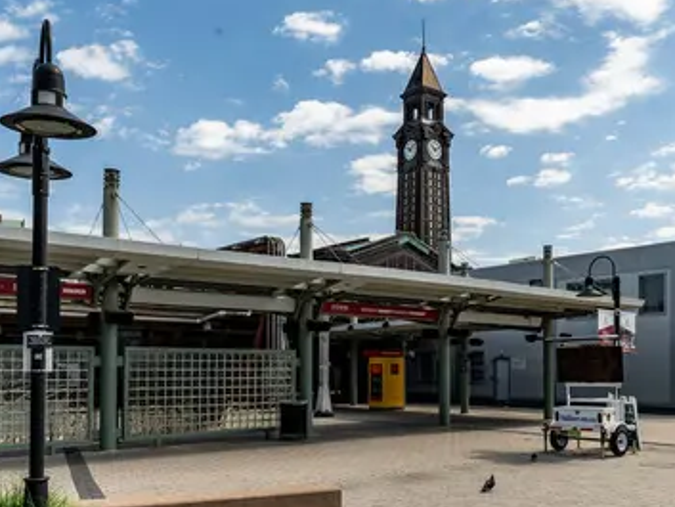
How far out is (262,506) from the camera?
8.30 m

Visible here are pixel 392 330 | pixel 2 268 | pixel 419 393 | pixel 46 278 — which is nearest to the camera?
pixel 46 278

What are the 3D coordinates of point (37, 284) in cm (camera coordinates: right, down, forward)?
(-216, 22, 659)

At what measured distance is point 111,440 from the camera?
1587 centimetres

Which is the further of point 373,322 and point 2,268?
point 373,322

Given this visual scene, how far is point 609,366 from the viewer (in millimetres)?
16687

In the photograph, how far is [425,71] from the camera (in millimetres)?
73934

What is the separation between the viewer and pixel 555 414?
16055 mm

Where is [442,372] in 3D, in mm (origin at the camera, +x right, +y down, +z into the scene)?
(2723, 3066, 22603)

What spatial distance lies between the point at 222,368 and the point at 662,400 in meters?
21.2

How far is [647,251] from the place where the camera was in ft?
112

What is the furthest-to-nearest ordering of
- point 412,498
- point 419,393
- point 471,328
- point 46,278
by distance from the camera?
point 419,393
point 471,328
point 412,498
point 46,278

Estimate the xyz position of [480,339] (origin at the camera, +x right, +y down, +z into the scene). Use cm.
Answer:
(665, 399, 4040)

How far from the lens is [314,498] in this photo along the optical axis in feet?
28.0

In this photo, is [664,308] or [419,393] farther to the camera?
[419,393]

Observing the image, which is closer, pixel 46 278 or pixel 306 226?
pixel 46 278

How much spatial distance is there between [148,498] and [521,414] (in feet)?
74.5

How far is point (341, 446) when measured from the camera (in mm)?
17391

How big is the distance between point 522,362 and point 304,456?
2478cm

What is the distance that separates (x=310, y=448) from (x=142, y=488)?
5828mm

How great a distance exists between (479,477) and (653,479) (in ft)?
8.24

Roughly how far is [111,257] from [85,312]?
10940 mm

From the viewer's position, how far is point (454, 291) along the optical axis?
19.9 m
